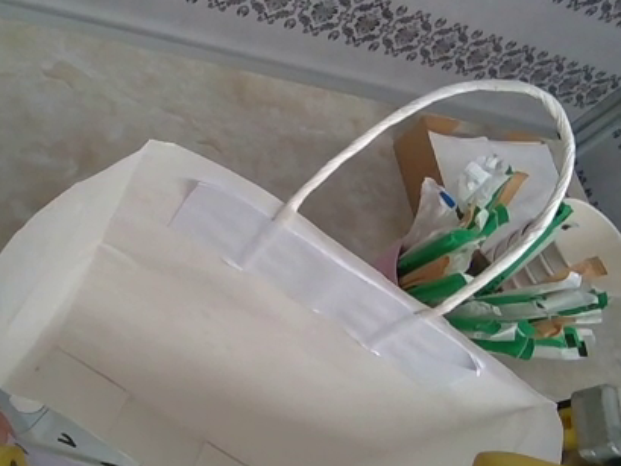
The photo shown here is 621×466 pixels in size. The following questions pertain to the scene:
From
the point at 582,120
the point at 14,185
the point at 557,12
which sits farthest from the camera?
the point at 582,120

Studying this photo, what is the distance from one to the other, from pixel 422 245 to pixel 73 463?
26.5cm

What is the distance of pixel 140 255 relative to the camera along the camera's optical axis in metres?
0.29

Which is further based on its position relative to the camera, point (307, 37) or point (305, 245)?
point (307, 37)

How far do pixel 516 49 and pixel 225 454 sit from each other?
0.64 metres

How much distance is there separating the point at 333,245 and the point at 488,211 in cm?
16.9

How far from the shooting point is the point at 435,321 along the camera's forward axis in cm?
26.2

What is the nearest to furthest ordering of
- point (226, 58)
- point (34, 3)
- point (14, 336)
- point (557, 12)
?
point (14, 336)
point (34, 3)
point (226, 58)
point (557, 12)

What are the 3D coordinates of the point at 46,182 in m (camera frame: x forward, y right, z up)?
(0.490, -0.225, 0.043)

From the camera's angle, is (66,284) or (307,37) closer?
(66,284)

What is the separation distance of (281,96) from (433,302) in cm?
38.3

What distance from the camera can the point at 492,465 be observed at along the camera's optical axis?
0.09 metres

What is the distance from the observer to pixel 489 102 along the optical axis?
903 mm

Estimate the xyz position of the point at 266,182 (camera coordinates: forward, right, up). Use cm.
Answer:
(61.6, -4.6, 5.1)

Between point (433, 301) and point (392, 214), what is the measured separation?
0.31m

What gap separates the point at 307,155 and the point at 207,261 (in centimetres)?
40.1

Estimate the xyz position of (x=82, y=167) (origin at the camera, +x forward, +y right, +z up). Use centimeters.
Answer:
(51.6, -20.2, 5.8)

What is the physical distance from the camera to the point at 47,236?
20.6 cm

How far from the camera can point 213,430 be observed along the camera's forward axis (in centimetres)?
43.5

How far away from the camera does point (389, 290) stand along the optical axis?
10.22 inches

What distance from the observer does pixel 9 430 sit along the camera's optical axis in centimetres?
17.8

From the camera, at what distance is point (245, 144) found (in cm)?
62.8

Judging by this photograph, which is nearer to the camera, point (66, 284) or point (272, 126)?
point (66, 284)
